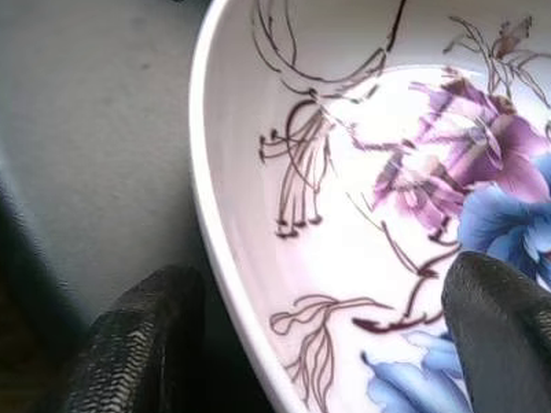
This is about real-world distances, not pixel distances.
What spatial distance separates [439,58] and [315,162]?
69 mm

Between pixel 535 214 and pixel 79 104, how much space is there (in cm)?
13.0

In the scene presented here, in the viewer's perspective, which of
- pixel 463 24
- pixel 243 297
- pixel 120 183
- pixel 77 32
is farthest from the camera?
pixel 463 24

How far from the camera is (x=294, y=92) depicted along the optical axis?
0.15 m

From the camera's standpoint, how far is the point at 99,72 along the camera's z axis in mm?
148

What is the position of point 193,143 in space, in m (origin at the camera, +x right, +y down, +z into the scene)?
(-0.013, -0.010, 0.091)

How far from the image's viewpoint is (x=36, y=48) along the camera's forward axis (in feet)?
0.48

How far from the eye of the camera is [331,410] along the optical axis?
10.7 cm

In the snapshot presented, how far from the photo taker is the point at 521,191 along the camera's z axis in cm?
16.6

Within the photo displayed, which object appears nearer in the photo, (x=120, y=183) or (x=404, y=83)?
(x=120, y=183)

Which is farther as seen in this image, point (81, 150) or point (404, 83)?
point (404, 83)

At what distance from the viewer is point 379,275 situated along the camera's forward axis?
134mm

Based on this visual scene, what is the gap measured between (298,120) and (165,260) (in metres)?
0.05

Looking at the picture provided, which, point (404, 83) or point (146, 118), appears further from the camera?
point (404, 83)

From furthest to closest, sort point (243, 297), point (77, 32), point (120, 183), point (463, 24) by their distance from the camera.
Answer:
point (463, 24)
point (77, 32)
point (120, 183)
point (243, 297)

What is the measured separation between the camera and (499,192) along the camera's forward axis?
164 millimetres

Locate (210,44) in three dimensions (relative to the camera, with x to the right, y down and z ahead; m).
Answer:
(-0.012, -0.031, 0.107)

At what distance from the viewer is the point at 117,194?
0.12m

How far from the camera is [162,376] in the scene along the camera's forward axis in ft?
0.24

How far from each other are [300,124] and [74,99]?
0.06m

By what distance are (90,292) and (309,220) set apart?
0.176ft

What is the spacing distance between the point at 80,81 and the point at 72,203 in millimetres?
39

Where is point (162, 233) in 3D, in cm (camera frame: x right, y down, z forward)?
(-2.5, 0.6, 12.1)
